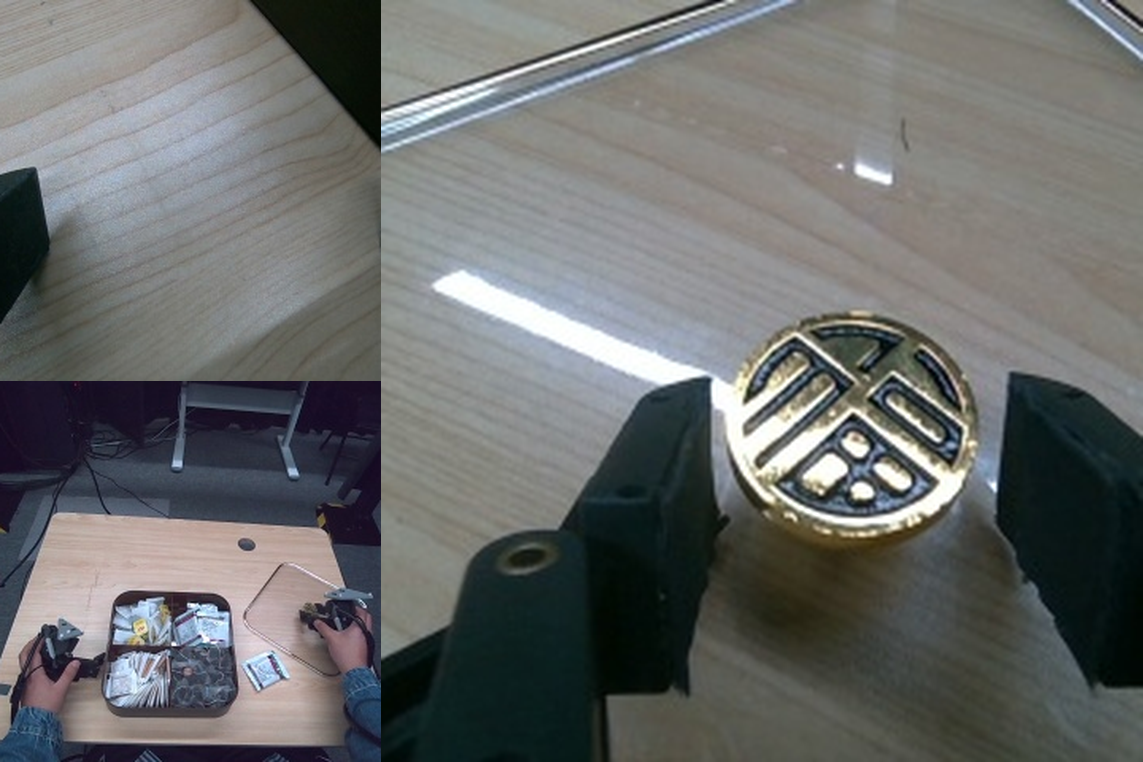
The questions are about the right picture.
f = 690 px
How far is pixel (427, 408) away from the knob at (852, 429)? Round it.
3 inches

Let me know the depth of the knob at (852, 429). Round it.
3 inches

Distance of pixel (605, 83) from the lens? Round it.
7 inches

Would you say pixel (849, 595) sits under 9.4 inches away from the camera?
Yes

